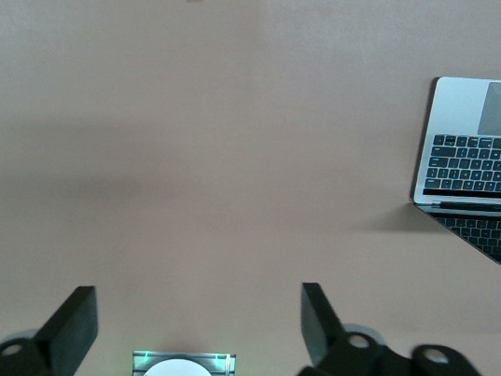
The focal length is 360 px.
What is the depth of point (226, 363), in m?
0.690
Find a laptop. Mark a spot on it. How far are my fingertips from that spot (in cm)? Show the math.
Where the fingertips would meet: pixel (200, 293), depth ≈ 16.4 cm
Laptop: pixel (466, 187), depth ≈ 59.9 cm
Ahead = object depth - fingertip depth = 59.9 - 16.4 = 43.5 cm
Right of the fingertips ≈ 41.7 cm
Down from the fingertips ≈ -1.1 cm
Total distance = √(ahead² + right² + down²) = √(43.5² + 41.7² + (-1.1)²) = 60.3 cm
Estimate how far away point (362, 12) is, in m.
0.532
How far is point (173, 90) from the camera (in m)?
0.556
